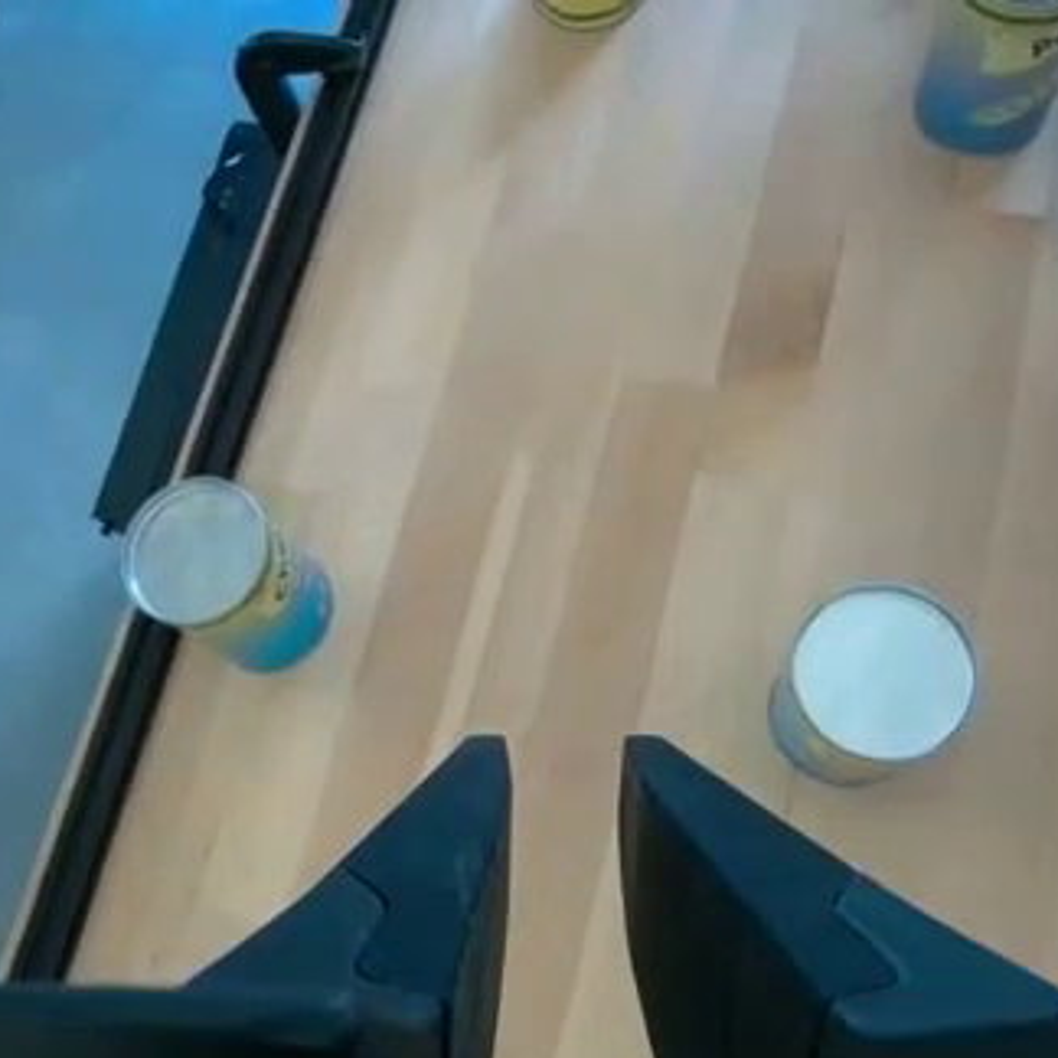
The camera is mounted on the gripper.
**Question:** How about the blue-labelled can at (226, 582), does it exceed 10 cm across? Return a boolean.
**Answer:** False

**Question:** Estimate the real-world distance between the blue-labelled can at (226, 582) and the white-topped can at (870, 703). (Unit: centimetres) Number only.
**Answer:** 26.5

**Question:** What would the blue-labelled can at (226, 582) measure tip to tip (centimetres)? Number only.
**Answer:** 11.0

